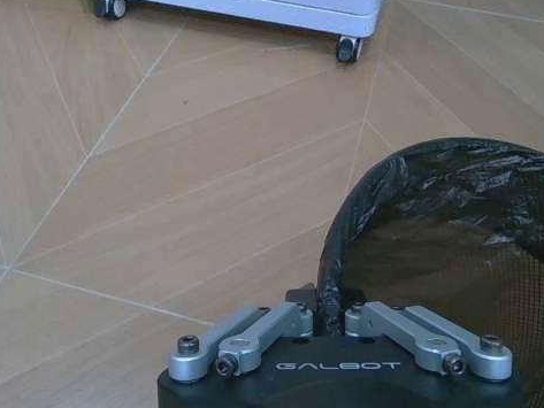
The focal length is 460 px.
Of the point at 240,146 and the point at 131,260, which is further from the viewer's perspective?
the point at 240,146

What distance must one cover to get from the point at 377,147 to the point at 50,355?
528 mm

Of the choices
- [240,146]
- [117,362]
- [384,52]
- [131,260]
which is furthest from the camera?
[384,52]

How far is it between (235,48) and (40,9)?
1.381ft

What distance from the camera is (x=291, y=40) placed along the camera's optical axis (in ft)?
2.866

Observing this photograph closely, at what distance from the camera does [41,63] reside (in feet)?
2.760

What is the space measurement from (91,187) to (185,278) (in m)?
0.212

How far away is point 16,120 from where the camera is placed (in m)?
0.759

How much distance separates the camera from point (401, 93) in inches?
30.89

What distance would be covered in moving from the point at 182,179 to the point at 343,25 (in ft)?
1.271

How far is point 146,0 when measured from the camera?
2.817 feet

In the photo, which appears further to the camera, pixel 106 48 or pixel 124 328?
pixel 106 48

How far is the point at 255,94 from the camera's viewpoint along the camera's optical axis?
78.6 cm

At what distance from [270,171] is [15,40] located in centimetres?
58.7

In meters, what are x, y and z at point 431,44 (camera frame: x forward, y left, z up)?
(0.867, -0.315, 0.316)

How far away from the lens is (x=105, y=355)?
534mm

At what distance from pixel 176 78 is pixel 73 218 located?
0.316 m

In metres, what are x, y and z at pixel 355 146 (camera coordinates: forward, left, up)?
(0.714, -0.134, 0.092)

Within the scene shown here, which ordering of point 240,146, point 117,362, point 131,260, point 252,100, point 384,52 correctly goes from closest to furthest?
point 117,362, point 131,260, point 240,146, point 252,100, point 384,52

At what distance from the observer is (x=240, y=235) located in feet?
2.052

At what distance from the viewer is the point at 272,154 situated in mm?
707

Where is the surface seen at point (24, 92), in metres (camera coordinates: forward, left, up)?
(0.798, 0.425, 0.193)

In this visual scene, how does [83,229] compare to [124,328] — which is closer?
[124,328]
